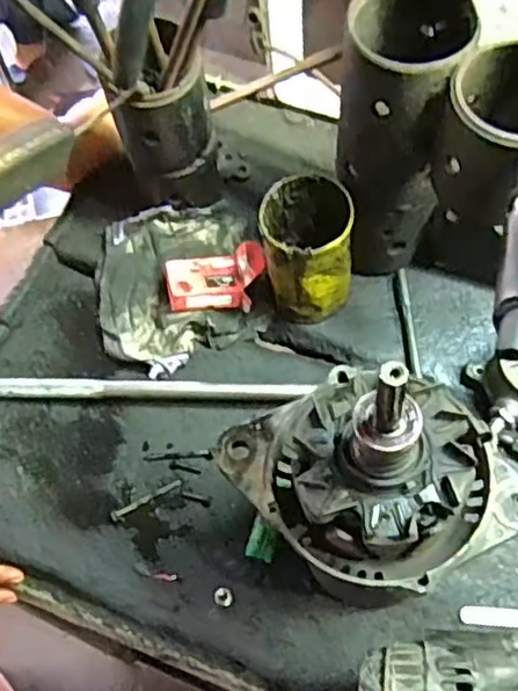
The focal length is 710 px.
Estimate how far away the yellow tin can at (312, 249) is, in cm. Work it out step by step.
Edge pixels: (309, 174), (309, 324)
Physical size: about 13.0 cm
Size in the image = 324 - 174 = 150 px
Depth = focal length * physical size / size in the image = 710 * 13.0 / 150 = 61.5 cm
